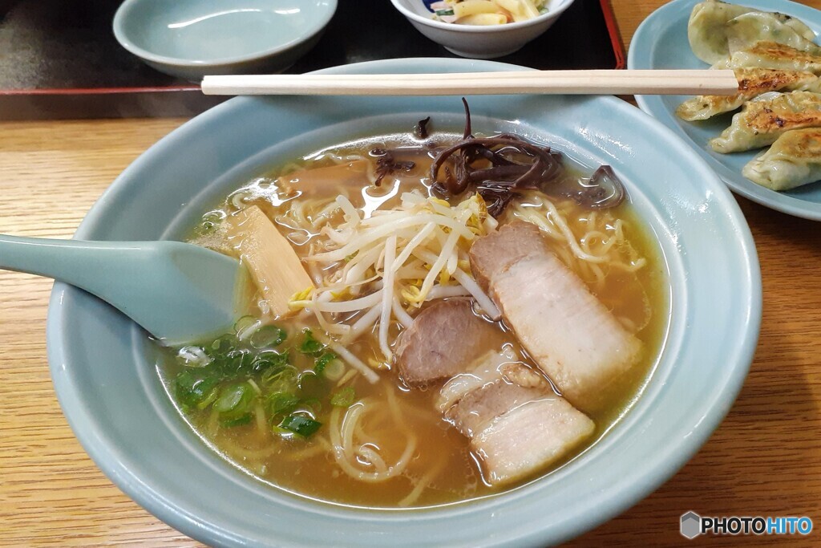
> Before I go further, how long is the pair of disposable chopsticks at (477,82) (meters)?
0.204
> Find the depth of the chashu pork slice at (552,313). Answer in meters.
0.223
